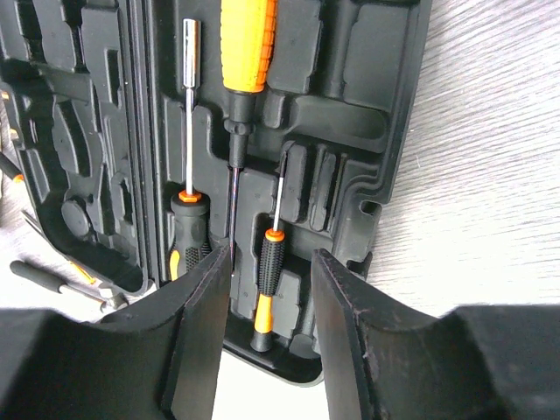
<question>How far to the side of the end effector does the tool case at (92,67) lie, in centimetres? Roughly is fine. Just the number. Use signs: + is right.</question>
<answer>-11</answer>
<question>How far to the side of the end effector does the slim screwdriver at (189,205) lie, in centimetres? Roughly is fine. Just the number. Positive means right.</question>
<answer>-5</answer>
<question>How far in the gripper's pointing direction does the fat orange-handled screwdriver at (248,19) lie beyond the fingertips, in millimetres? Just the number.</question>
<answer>79</answer>
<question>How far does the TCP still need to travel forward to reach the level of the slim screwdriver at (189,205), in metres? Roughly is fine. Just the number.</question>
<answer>0.06</answer>
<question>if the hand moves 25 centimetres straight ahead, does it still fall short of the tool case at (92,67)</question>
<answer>No</answer>
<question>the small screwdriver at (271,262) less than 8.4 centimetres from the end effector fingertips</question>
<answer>Yes</answer>
